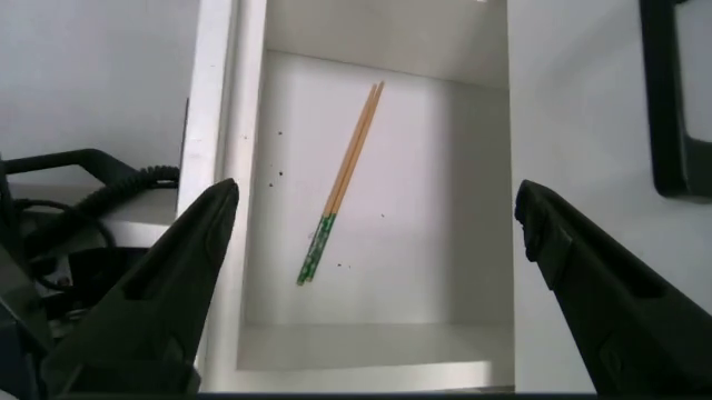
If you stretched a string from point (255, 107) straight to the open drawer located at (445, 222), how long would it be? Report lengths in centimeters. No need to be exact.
approx. 26 centimeters

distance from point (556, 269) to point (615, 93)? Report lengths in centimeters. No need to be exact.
approx. 13 centimeters

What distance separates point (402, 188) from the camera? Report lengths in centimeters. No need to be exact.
approx. 41 centimeters

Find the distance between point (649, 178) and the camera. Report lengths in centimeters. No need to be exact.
approx. 16 centimeters

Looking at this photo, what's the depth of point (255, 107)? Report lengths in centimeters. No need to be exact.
approx. 25 centimeters

